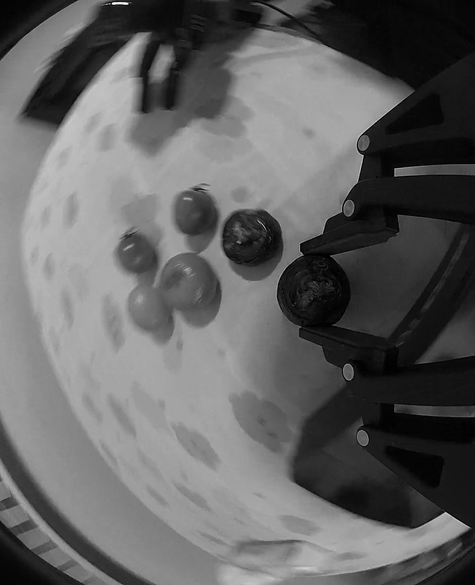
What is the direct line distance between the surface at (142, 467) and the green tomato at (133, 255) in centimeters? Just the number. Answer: 33.3
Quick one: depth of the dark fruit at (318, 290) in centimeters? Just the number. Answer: 10.2
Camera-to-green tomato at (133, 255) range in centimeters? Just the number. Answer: 16.1
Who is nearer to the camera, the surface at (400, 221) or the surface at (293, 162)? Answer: surface at (400, 221)
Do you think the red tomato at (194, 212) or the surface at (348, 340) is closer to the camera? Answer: surface at (348, 340)
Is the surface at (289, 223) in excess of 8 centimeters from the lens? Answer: yes
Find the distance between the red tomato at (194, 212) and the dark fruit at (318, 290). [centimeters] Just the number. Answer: 9.4
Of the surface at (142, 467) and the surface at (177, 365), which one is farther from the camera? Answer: surface at (142, 467)
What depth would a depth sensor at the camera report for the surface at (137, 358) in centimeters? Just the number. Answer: 21.0
